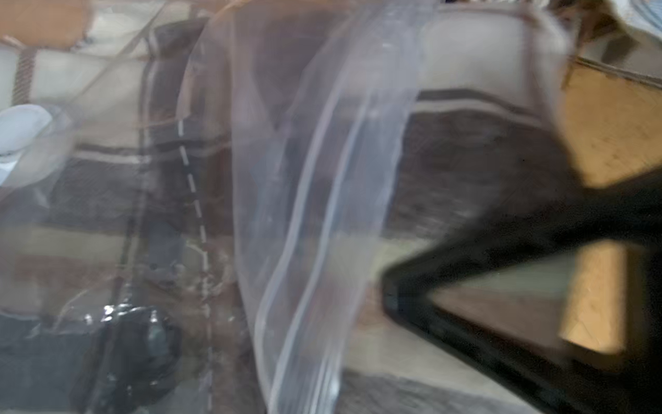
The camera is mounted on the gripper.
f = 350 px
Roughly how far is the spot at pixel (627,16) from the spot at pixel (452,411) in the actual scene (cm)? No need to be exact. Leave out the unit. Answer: 31
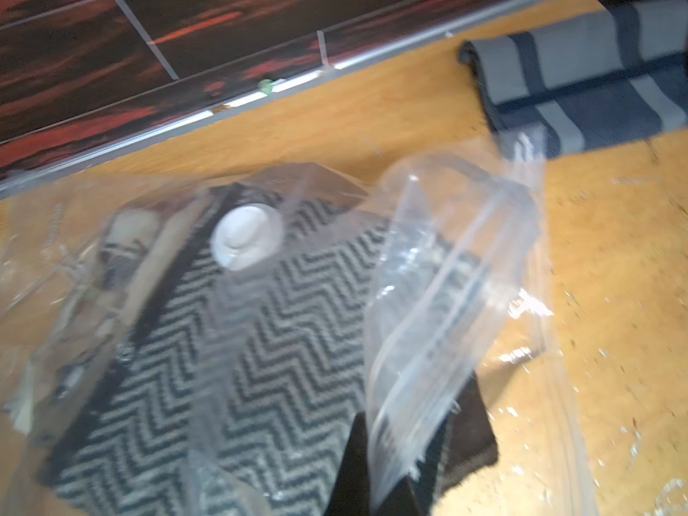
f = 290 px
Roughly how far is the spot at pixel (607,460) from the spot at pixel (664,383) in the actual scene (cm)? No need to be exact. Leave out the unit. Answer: 10
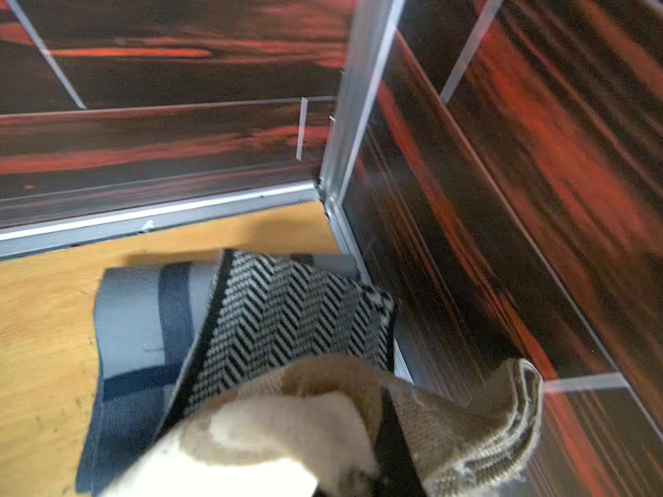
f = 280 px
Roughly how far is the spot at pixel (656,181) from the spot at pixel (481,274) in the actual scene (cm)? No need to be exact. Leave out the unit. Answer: 13
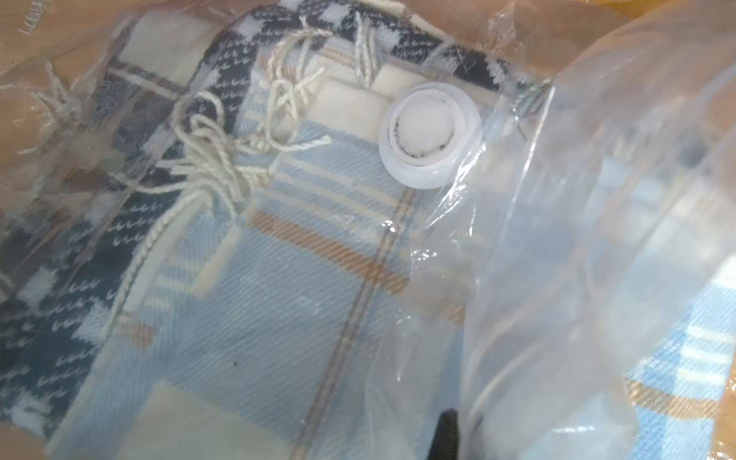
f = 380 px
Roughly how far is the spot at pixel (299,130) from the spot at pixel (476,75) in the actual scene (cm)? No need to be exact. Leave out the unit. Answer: 10
